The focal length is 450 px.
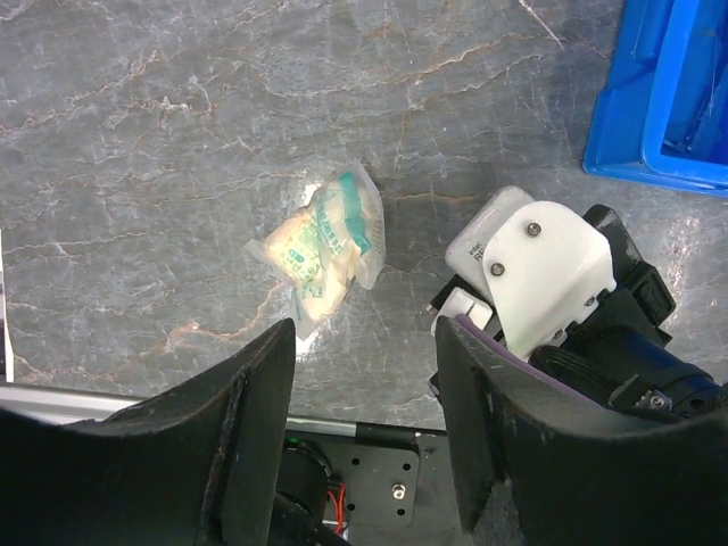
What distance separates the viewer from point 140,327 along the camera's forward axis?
34.5 cm

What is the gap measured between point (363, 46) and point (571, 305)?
0.750 ft

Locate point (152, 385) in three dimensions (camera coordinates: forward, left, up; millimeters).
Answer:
(353, 173, -88)

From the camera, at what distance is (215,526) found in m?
0.07

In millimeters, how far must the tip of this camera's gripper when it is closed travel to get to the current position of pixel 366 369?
204

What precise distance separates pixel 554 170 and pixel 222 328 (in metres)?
0.27

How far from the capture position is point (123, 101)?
31.7cm

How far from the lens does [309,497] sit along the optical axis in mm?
306

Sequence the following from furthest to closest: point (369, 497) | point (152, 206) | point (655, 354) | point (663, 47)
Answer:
point (369, 497), point (152, 206), point (663, 47), point (655, 354)

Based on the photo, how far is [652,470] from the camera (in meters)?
0.04

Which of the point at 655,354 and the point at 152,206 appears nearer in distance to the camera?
the point at 655,354

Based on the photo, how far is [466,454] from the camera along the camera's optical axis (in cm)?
10.5

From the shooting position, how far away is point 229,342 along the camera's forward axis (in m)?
0.34

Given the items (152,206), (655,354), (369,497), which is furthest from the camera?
(369,497)

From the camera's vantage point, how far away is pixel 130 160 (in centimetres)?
32.4

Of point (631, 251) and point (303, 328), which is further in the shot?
point (303, 328)

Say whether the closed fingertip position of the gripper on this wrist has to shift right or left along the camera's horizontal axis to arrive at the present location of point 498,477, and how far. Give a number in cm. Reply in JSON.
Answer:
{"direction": "right", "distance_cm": 2.5}

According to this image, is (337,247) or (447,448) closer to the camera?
(337,247)

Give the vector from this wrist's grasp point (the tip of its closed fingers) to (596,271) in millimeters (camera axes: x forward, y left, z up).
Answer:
(25, -91, 20)

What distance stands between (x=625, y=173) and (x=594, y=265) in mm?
159

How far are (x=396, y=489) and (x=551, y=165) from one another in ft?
0.90

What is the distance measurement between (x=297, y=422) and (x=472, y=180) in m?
0.23

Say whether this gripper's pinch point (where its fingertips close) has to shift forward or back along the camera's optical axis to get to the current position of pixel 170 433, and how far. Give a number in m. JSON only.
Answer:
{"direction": "back", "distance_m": 0.090}

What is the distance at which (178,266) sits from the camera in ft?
1.10

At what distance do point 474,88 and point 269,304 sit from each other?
8.49 inches

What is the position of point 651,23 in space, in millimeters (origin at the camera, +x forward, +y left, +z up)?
(239, -152, 136)

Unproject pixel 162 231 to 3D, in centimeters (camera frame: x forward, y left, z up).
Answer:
(33.2, 15.6, 3.2)
